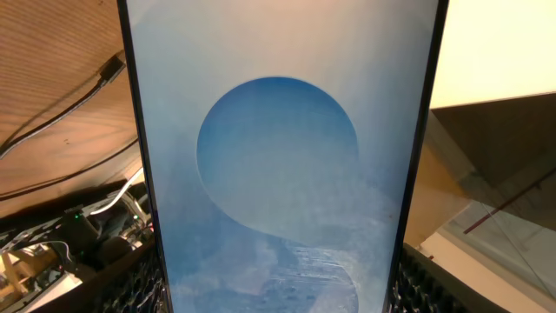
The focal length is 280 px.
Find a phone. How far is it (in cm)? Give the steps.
Pixel: (282, 83)
Endpoints: (142, 156), (418, 156)
Span in pixels = 418 - 142 = 276 px
True span ~ 7.2 cm
Depth = focal length * true span / span in pixels = 280 * 7.2 / 276 = 7.3 cm
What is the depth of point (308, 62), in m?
0.07
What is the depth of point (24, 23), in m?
0.17
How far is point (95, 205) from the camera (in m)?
0.56
